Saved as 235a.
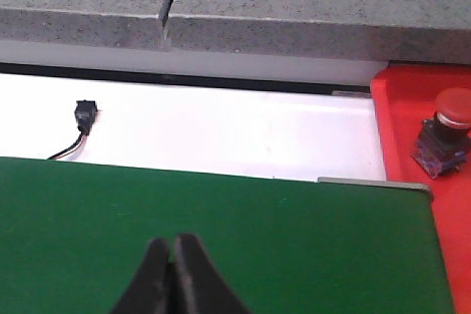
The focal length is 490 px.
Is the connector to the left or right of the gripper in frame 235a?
left
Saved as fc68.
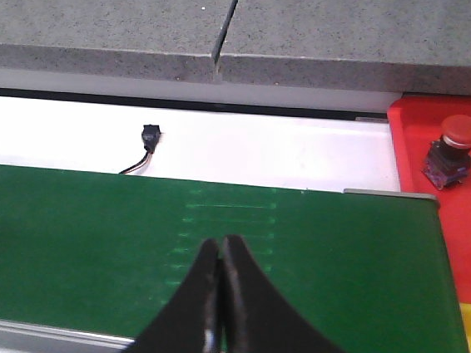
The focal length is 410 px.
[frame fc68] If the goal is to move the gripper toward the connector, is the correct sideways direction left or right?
left
